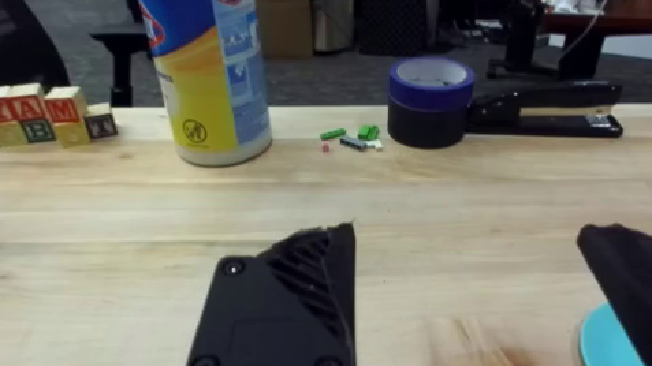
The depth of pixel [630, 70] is 111.5in.
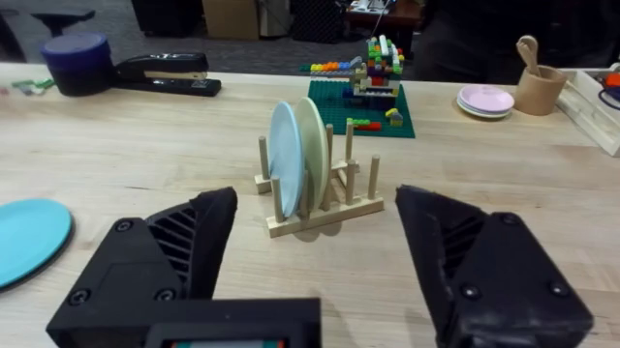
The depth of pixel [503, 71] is 34.6in.
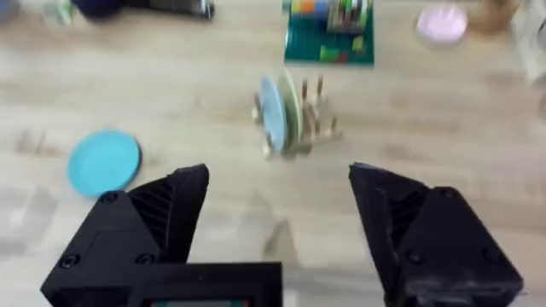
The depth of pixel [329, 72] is 21.8in.
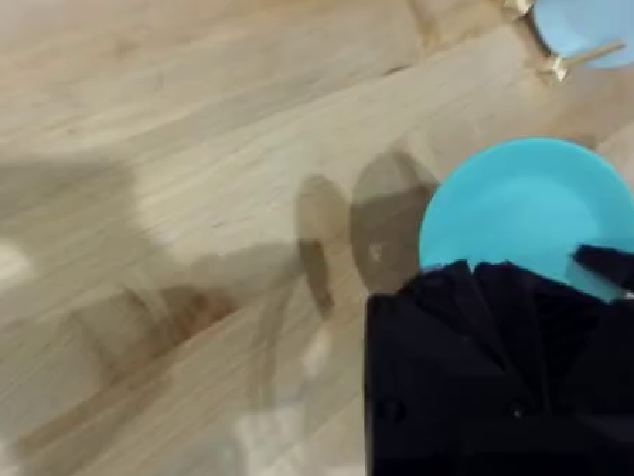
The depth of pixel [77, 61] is 9.9in.
